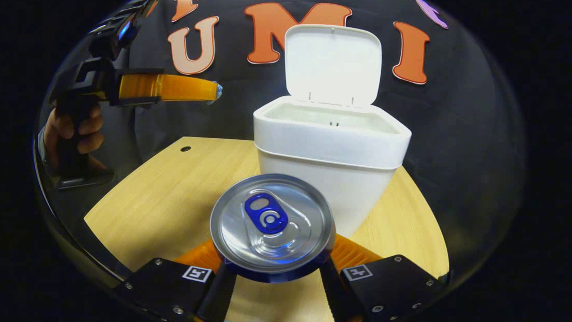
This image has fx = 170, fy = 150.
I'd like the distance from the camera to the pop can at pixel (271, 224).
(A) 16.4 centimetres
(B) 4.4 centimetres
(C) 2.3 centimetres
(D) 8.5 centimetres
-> D
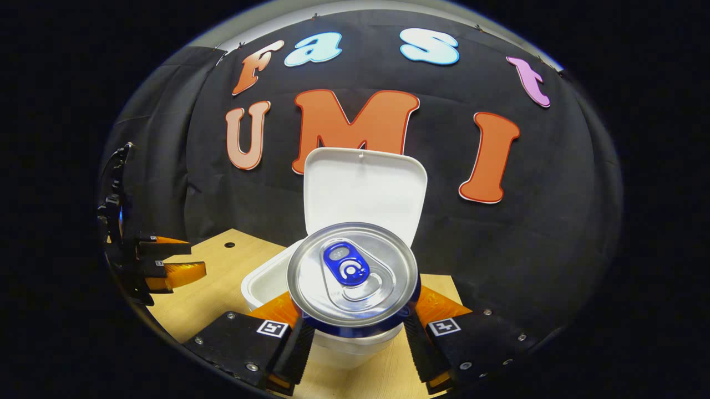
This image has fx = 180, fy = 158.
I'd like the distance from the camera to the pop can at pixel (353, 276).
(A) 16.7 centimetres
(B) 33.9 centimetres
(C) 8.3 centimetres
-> C
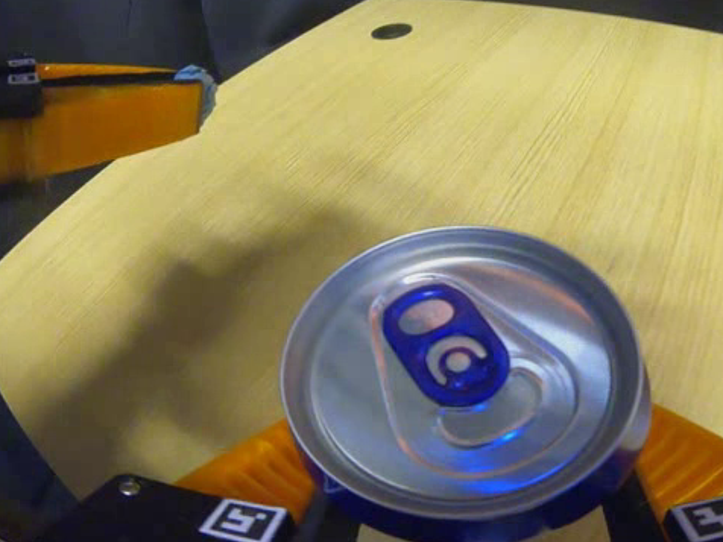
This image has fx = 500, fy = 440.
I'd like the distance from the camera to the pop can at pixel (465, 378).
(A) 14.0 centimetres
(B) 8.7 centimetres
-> B
